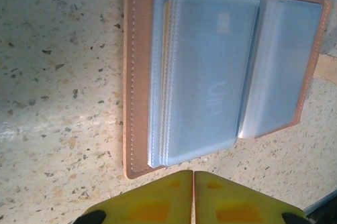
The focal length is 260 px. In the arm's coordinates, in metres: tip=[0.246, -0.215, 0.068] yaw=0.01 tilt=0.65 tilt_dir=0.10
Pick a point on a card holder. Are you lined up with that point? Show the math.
Card holder: at (223, 75)
Going straight down, the gripper lands at: (132, 123)
Offset right in the picture ~ 0.054 m
Offset up in the picture ~ 0.015 m
Picture right, in the arm's axes = (cos(yaw), sin(yaw)) = (cos(0.01), sin(0.01)) = (1.000, 0.010)
Picture up, in the arm's axes = (-sin(yaw), cos(yaw)) = (-0.010, 1.000)
Move = offset right * picture right + offset up * picture up = 0.054 * (1.000, 0.010) + 0.015 * (-0.010, 1.000) = (0.054, 0.016) m
Goal = tip + move = (0.246, -0.215) + (0.054, 0.016) = (0.300, -0.199) m
Length of the move = sqrt(0.054**2 + 0.016**2) = 0.056 m
Lined up (within 0.02 m)? 0.056 >= 0.02, so no
